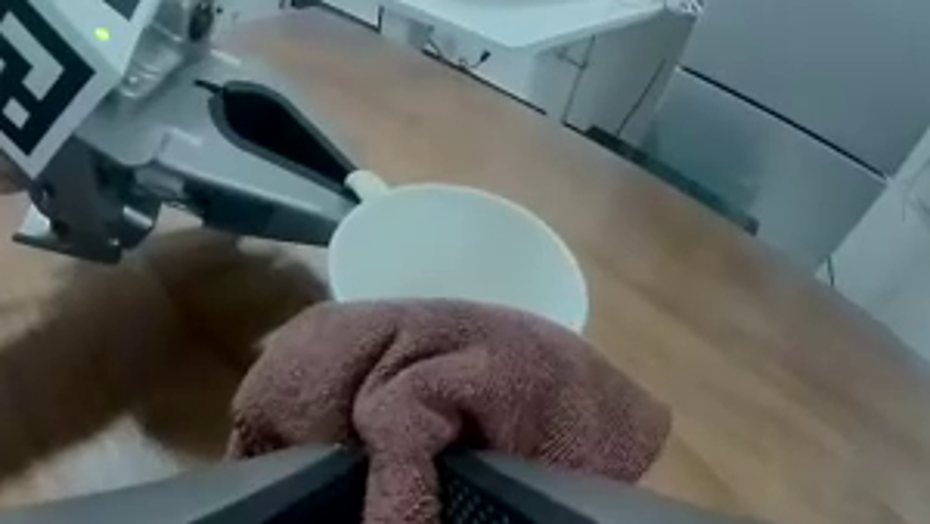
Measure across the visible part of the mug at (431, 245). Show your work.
Real size ≈ 8.3 cm
Edges: (337, 233), (577, 265)
Apparent size = sqrt((577 - 337)^2 + (265 - 233)^2) = 242 px
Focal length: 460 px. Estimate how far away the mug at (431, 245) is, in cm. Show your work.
Distance from the camera = focal length * real size / apparent size = 460 * 8.3 / 242 = 15.8 cm
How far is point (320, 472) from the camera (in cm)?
9.0
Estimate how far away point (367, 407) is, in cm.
10.4
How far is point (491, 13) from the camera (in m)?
0.63
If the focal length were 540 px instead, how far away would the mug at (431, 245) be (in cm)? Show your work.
Distance from the camera = focal length * real size / apparent size = 540 * 8.3 / 242 = 18.5 cm
